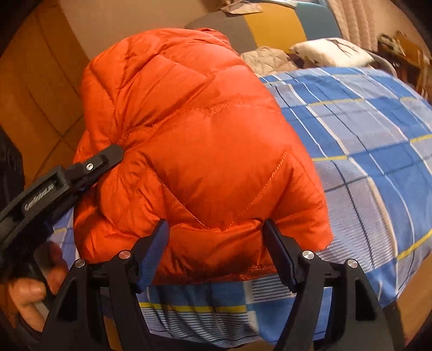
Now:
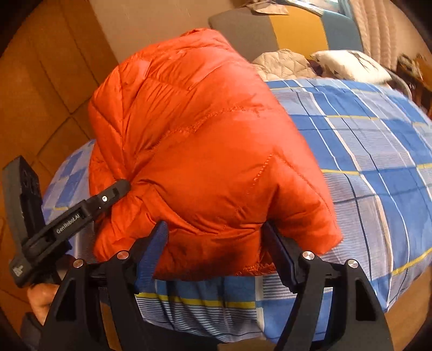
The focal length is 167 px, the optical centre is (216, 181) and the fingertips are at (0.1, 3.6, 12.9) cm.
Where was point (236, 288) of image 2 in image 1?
[224, 293]
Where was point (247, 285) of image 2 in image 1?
[235, 290]
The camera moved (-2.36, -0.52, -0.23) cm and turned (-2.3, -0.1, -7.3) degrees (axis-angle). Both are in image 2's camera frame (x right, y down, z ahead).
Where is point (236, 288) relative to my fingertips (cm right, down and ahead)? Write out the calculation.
Same point in image 1: (224, 293)
Lens distortion: too large to triangulate
Estimated depth ≈ 13.5 cm
Right of the camera ≈ 1.9 cm
Down from the camera ≈ 10.3 cm
From the fingertips = (right, down, depth) − fingertips = (1.9, 10.3, 13.5) − (0.1, 3.6, 12.9) = (1.8, 6.7, 0.6) cm
Between the fingers? no
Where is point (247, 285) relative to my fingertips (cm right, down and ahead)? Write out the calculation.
Same point in image 1: (235, 290)
Lens distortion: too large to triangulate
Estimated depth ≈ 13.4 cm
Right of the camera ≈ 3.0 cm
Down from the camera ≈ 9.9 cm
From the fingertips = (right, down, depth) − fingertips = (3.0, 9.9, 13.4) − (0.1, 3.6, 12.9) = (2.9, 6.3, 0.5) cm
Between the fingers? no
